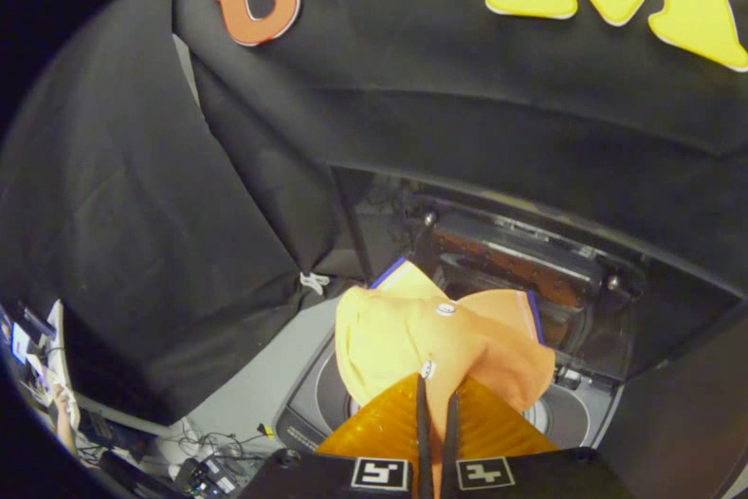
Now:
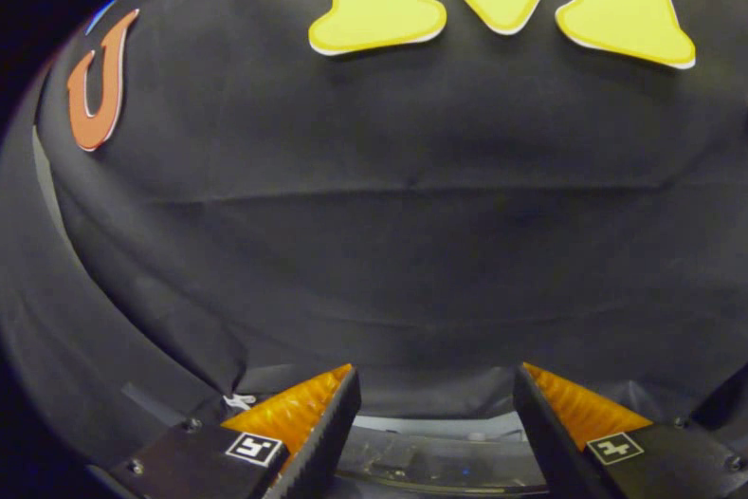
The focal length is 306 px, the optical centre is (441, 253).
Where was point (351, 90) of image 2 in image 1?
[508, 35]
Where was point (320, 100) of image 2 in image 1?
[485, 37]
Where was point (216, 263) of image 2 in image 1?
[351, 143]
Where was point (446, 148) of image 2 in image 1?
[567, 86]
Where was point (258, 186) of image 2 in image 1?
[418, 85]
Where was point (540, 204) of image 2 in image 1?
[623, 140]
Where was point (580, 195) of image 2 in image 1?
[652, 141]
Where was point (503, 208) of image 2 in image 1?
[597, 136]
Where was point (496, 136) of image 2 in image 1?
[601, 85]
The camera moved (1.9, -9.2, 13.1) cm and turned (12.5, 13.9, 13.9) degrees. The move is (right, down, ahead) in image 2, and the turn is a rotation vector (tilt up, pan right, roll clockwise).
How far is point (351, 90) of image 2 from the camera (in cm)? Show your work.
In image 1: (508, 35)
Lens distortion: too large to triangulate
Depth by eye ≈ 23.9 cm
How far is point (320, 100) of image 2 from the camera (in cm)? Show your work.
In image 1: (485, 37)
Lens distortion: too large to triangulate
Depth by eye ≈ 24.5 cm
